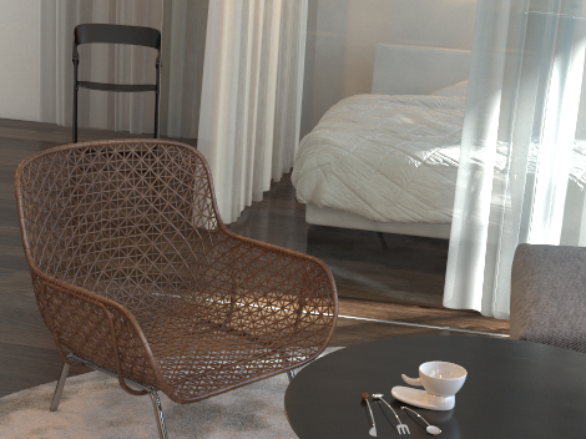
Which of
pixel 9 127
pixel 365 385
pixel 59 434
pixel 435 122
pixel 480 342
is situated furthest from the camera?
pixel 9 127

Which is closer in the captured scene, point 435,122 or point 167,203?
point 167,203

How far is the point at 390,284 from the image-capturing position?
3956 millimetres

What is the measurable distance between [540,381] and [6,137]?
5.33m

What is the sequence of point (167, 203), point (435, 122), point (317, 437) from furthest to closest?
point (435, 122) → point (167, 203) → point (317, 437)

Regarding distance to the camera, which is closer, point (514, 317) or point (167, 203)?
point (514, 317)

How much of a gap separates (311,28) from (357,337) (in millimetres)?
1080

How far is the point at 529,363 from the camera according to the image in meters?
2.33

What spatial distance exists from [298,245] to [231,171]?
358 mm

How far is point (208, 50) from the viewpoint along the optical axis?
3.90m

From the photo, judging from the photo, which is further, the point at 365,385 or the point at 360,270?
the point at 360,270

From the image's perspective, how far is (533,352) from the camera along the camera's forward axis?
2.40 m

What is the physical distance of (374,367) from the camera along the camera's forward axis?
7.42 feet

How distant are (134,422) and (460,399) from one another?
1.20 meters

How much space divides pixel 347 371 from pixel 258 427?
0.88 meters

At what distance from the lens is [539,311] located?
2.87 meters

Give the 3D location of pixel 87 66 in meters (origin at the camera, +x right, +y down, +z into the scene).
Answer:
(-1.30, -0.97, 7.10)

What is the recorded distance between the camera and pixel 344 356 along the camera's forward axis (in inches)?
91.1

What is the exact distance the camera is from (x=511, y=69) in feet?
12.1

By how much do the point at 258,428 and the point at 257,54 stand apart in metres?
1.42

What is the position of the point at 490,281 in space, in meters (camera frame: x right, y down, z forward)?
(0.70, 0.22, 3.88)

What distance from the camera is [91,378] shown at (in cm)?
331

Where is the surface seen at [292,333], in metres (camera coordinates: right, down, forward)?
(0.00, 0.32, 3.12)
